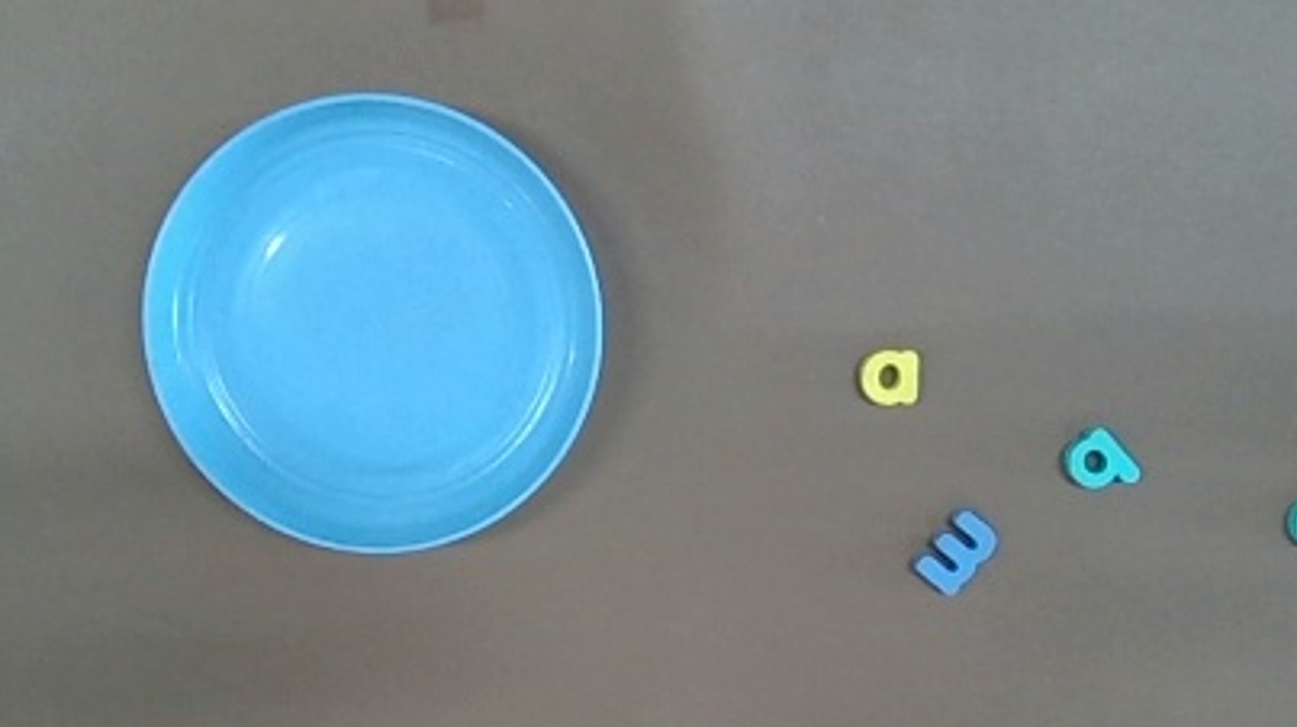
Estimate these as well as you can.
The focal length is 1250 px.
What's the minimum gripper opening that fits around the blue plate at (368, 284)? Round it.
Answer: About 20 centimetres.
